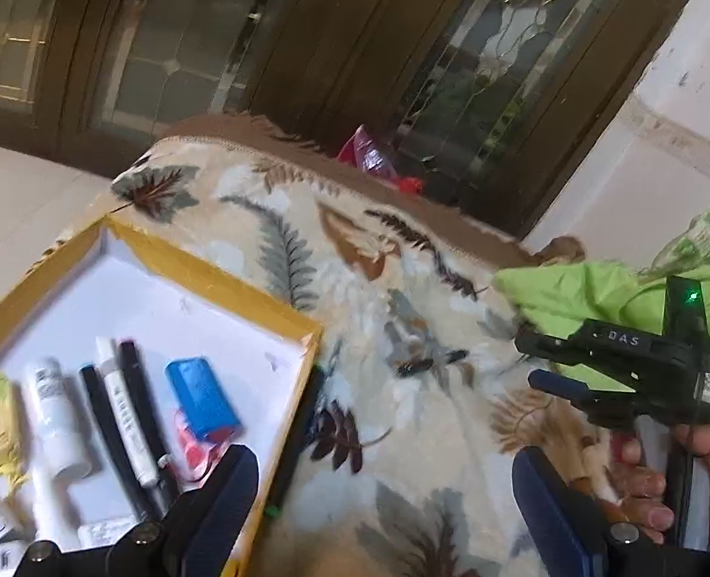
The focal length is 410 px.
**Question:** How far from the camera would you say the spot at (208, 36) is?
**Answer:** 963 mm

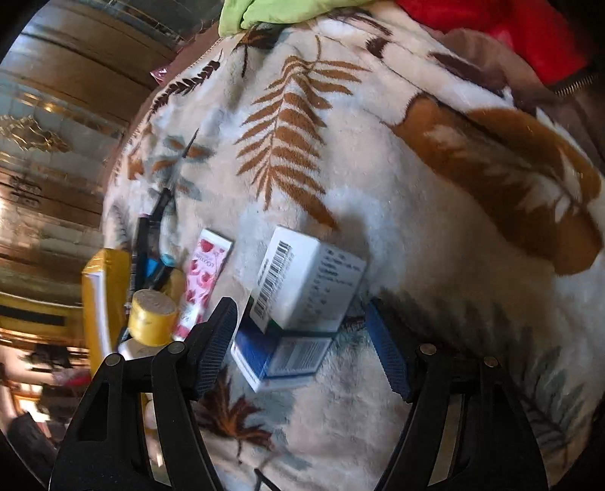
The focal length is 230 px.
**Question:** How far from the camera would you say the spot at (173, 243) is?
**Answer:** 208 mm

